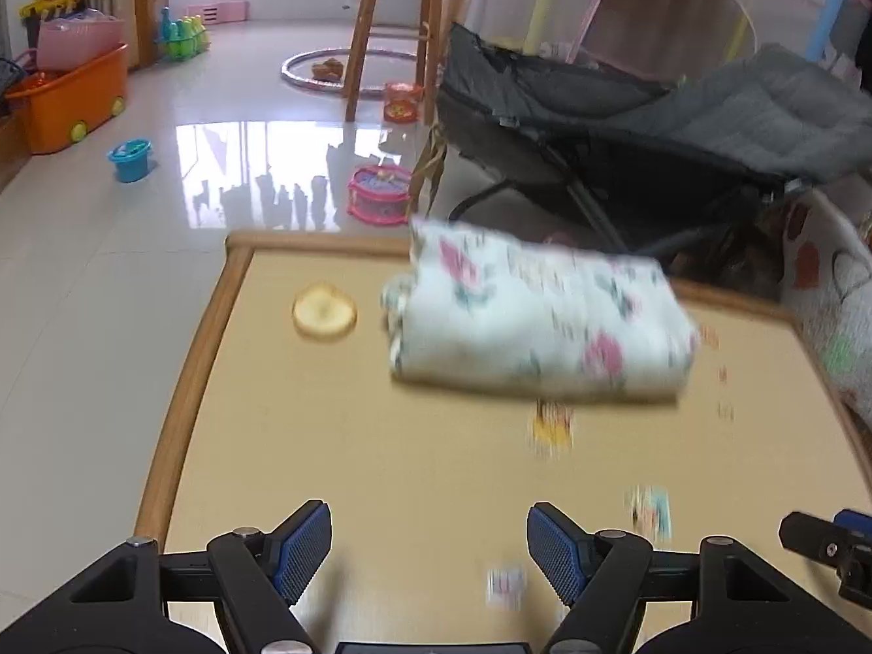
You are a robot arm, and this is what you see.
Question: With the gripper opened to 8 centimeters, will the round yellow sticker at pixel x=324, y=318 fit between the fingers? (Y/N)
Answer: Y

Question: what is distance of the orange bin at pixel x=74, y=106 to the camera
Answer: About 121.5 centimeters.

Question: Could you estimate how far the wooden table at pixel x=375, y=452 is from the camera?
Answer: Depth: 23.4 centimeters.

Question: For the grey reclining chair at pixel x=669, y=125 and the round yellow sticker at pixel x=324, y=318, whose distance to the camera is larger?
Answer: The grey reclining chair, I'd say.

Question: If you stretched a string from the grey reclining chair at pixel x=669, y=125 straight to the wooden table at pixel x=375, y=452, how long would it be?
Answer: approx 102.1 centimeters

